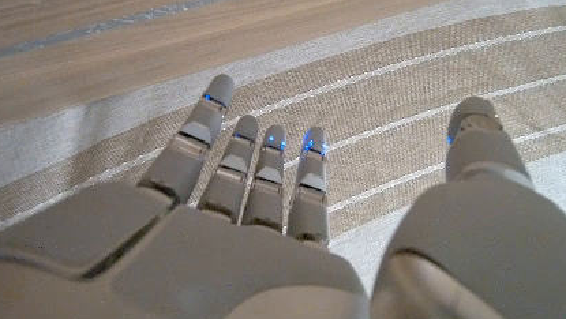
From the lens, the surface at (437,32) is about 63.1 cm away.
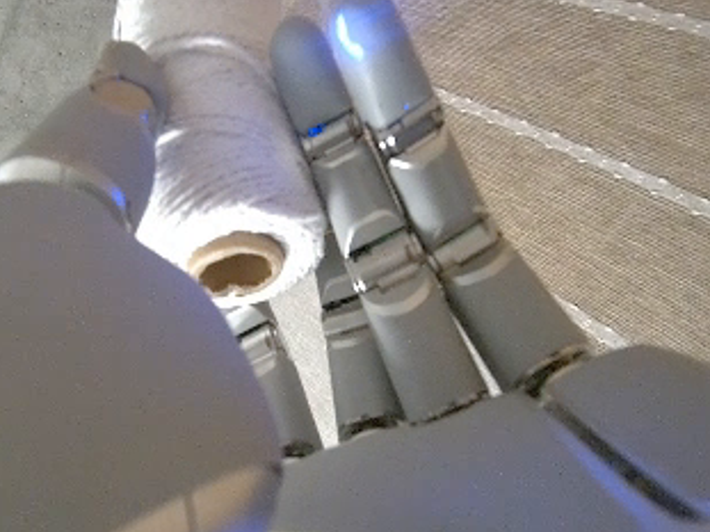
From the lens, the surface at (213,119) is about 11.6 cm away.
